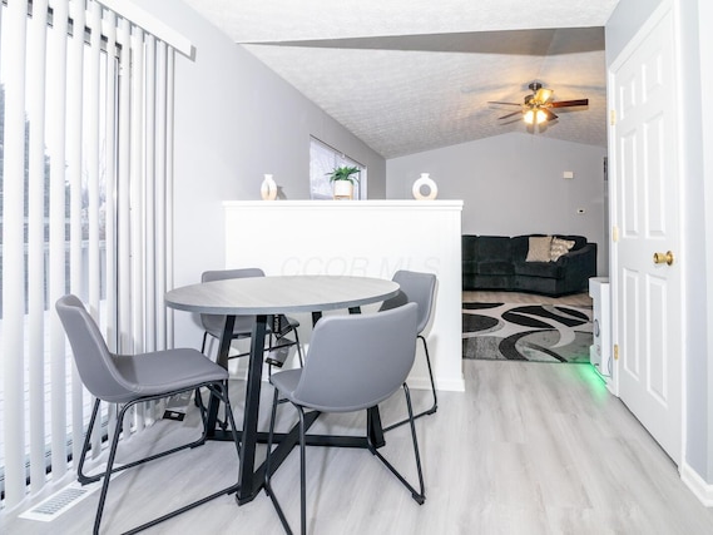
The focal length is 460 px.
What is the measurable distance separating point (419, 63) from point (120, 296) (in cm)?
336

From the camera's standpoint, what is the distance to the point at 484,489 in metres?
1.72

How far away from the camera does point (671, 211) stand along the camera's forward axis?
187cm

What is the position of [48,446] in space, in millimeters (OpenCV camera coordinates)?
(-1319, 767, 1964)

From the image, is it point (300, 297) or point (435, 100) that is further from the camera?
point (435, 100)

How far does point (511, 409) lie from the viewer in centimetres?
252

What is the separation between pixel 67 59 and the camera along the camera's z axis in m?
1.86

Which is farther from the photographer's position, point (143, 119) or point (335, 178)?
point (335, 178)

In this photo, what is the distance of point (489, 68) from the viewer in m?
4.78

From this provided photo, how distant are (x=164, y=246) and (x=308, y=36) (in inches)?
63.4

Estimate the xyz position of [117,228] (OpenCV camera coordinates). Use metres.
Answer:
(-1.15, -0.19, 2.20)

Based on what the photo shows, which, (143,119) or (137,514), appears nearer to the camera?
(137,514)

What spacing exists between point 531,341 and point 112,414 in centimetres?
327

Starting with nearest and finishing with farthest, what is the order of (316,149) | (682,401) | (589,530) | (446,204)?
(589,530) < (682,401) < (446,204) < (316,149)

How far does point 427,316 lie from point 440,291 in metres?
0.57

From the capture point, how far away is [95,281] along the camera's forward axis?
2.03m

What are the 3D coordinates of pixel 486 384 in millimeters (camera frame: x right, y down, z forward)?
(843, 753, 2945)

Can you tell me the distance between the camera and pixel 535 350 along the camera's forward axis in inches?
146

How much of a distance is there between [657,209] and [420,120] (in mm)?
4790

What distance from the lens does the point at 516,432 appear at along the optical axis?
7.27 feet

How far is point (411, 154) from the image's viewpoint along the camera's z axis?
877 centimetres

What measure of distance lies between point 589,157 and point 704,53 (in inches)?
285

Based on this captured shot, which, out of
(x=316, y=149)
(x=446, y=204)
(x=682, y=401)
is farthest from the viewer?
(x=316, y=149)
